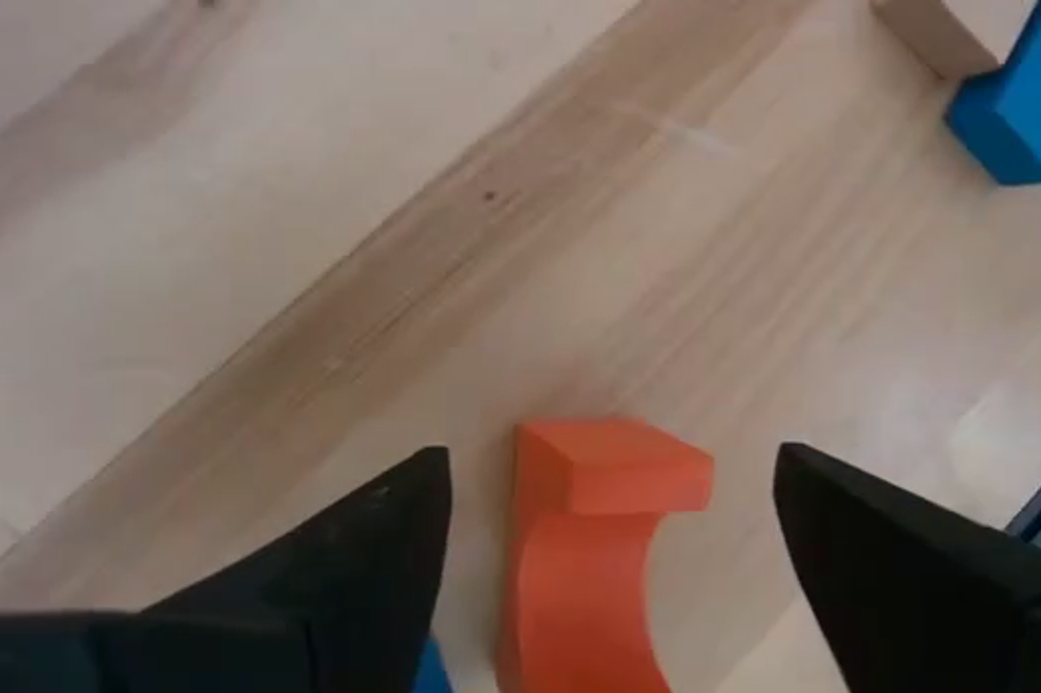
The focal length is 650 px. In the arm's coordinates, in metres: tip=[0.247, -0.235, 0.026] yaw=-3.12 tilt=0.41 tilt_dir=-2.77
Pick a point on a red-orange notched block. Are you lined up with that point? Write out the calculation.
Red-orange notched block: pixel (592, 568)
Where the gripper would land: (584, 461)
Gap right in the picture ≈ 0.006 m
Gap up in the picture ≈ -0.027 m
Picture right, in the arm's axes = (cos(yaw), sin(yaw)) = (cos(-3.12), sin(-3.12)) = (-1.000, -0.022)
Picture up, in the arm's axes = (-sin(yaw), cos(yaw)) = (0.022, -1.000)
Move = gap right × picture right + gap up × picture up = 0.006 × (-1.000, -0.022) + (-0.027) × (0.022, -1.000) = (-0.007, 0.027) m
New position = tip + move = (0.247, -0.235) + (-0.007, 0.027) = (0.240, -0.208) m
Distance to move = √((-0.007)² + 0.027²) = 0.028 m
Lined up (within 0.02 m)? 0.028 ≥ 0.02, so no
